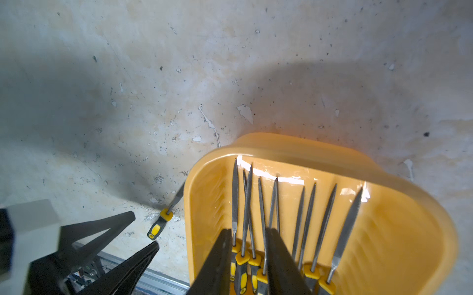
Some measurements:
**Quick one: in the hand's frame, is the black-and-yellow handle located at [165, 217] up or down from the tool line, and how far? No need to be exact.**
down by 10cm

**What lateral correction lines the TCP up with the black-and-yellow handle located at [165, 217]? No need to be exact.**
left by 11cm

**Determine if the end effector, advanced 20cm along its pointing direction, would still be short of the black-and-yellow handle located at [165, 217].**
nope

